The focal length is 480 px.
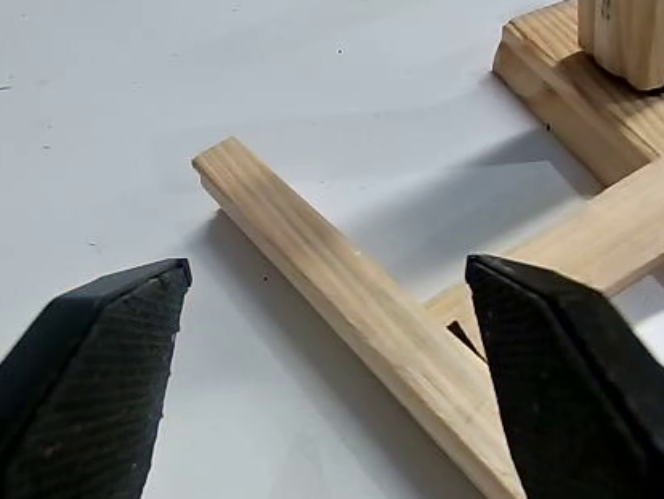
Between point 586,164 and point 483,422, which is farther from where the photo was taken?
point 586,164

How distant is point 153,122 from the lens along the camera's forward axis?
23.8cm

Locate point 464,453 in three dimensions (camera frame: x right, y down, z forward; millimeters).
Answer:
(32, 49, 120)

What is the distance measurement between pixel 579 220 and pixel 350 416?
93 millimetres

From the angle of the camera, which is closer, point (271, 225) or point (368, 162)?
point (271, 225)

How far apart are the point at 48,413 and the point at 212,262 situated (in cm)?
13.2

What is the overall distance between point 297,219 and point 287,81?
111 mm

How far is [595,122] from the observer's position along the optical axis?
0.593 ft

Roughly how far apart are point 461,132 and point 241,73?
0.119 m

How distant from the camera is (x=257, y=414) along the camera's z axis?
152mm

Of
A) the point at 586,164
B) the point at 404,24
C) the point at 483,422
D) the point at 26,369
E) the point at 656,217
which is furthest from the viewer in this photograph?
the point at 404,24

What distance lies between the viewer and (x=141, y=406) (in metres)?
0.078

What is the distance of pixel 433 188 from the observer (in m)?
0.192

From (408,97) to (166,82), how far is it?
12.9 centimetres

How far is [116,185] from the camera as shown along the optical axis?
21.7 cm

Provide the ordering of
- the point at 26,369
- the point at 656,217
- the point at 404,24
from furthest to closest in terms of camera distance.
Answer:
1. the point at 404,24
2. the point at 656,217
3. the point at 26,369

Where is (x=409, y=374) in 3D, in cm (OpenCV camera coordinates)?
(2.0, 3.3, 12.9)

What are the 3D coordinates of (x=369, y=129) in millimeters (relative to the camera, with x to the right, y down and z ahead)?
(17, -53, 214)

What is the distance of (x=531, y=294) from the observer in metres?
0.071

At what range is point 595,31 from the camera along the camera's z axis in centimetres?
17.5

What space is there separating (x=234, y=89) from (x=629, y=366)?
0.223 meters

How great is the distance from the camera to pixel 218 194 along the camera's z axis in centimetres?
17.3
